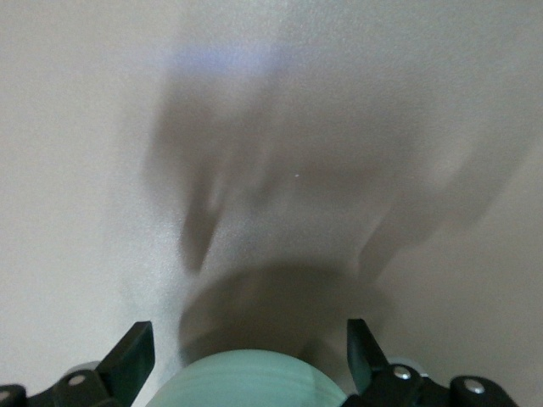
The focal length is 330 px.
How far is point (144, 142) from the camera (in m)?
0.144
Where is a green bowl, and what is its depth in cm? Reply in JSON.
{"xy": [236, 377], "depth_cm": 14.1}
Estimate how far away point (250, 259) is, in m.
0.169
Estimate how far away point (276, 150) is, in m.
0.143
